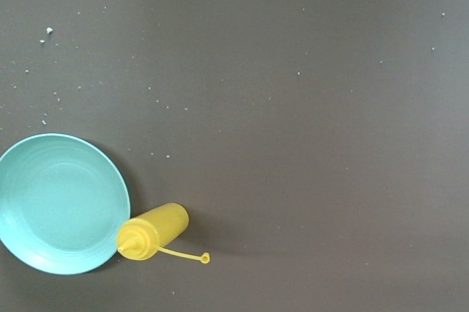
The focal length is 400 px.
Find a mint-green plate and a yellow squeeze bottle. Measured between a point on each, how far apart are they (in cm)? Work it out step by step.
Mint-green plate: pixel (57, 197), depth ≈ 55.9 cm
Yellow squeeze bottle: pixel (143, 236), depth ≈ 42.0 cm
Gap in the image plane ≈ 18.1 cm
Depth gap = 55.9 − 42.0 = 13.9 cm
Distance = √(gap in the image plane² + depth gap²) = √(18.1² + 13.9²) = 22.8 cm
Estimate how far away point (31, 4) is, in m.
0.52
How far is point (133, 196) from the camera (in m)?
0.56
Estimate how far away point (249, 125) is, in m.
0.55
